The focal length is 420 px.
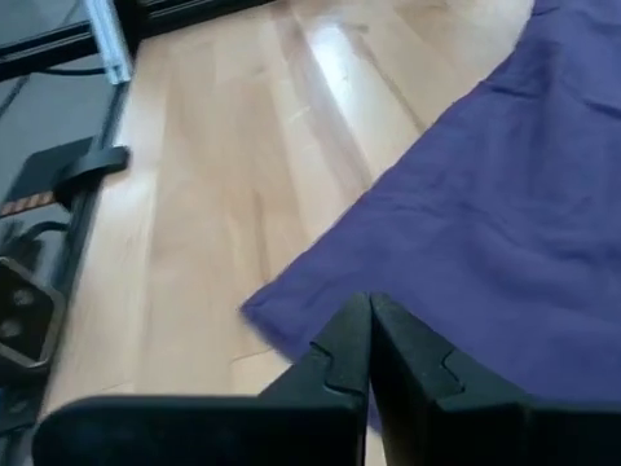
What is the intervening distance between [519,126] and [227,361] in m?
0.215

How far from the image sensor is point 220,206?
10.47 inches

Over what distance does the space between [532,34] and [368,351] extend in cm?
34.5

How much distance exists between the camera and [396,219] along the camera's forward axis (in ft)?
0.735

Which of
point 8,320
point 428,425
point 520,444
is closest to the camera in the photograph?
point 520,444

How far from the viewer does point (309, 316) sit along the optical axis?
196 mm

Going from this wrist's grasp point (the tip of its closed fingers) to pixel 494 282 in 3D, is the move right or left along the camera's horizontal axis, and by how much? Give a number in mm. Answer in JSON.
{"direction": "right", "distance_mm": 67}

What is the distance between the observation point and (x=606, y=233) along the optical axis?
0.187m

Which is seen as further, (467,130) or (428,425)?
(467,130)

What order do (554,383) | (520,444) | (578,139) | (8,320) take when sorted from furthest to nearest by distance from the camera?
(578,139) → (8,320) → (554,383) → (520,444)

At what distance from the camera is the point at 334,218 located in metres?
0.236

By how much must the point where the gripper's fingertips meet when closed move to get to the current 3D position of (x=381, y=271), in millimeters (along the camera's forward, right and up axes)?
(95, 18, 0)

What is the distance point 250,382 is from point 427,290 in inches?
3.48

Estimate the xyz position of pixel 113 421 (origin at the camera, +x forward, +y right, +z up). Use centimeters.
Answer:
(3.6, -1.7, -1.6)

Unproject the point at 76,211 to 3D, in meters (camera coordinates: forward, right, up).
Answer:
(0.299, -0.162, 0.015)

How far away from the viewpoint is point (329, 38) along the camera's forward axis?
0.395m

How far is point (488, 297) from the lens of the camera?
0.593ft

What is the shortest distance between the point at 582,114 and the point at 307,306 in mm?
201

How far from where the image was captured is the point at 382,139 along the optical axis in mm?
274

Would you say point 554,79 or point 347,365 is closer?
point 347,365

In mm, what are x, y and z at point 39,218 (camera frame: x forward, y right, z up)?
(296, -185, 10)

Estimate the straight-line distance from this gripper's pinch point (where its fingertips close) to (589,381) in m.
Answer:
0.102

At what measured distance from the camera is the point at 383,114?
29.3 centimetres

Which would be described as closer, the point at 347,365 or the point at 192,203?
the point at 347,365

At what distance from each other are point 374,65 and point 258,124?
0.109 m

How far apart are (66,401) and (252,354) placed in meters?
0.089

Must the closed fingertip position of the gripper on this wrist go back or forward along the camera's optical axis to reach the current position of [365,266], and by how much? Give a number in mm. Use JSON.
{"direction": "forward", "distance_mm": 100}
